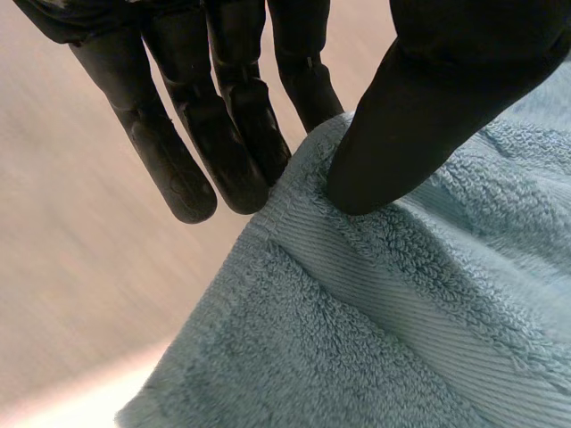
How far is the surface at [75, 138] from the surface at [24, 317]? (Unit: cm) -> 28.6
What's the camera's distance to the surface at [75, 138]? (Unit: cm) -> 54.2
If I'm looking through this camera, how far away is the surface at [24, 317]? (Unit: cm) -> 53.1
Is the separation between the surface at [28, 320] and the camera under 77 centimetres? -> yes
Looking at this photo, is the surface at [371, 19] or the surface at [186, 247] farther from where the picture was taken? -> surface at [371, 19]
